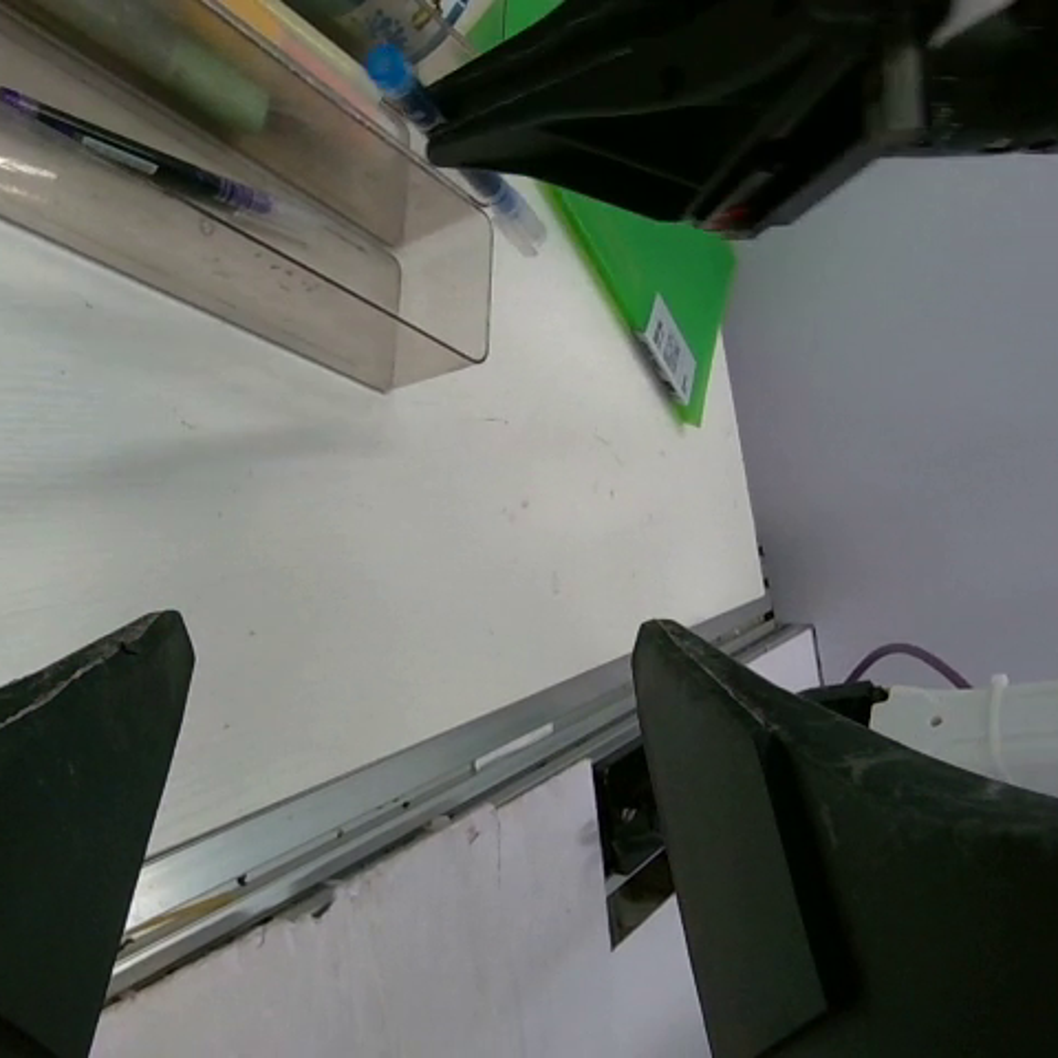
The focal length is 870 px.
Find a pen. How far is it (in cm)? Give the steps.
Position in the image: (164, 170)
Opposite edges: (9, 107), (301, 225)
Size in the image = sqrt((301 - 9)**2 + (225 - 107)**2) = 315 px
Actual size ~ 12.8 cm
Distance = focal length * actual size / size in the image = 870 * 12.8 / 315 = 35.4 cm
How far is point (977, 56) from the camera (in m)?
0.19
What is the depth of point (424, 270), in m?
0.43
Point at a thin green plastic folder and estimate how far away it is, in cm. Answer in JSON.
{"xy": [664, 274], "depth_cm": 66.0}
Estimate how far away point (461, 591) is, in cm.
45.0
